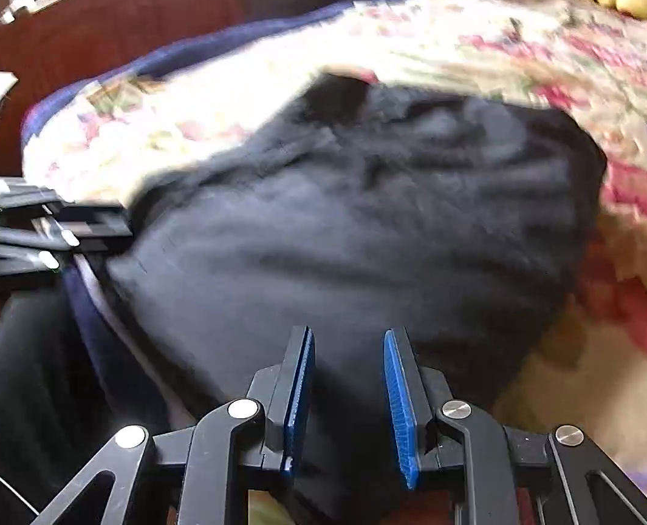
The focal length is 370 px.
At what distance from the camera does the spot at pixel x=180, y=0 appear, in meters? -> Around 0.959 meters
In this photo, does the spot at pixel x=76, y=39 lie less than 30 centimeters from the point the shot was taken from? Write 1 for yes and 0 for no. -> 0
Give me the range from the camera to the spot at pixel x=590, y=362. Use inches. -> Around 7.3 inches
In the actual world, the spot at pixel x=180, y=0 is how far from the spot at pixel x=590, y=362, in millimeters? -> Around 1383 millimeters
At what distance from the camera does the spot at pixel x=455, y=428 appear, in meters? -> Around 0.070 meters
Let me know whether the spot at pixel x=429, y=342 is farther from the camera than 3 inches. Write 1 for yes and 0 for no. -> 1
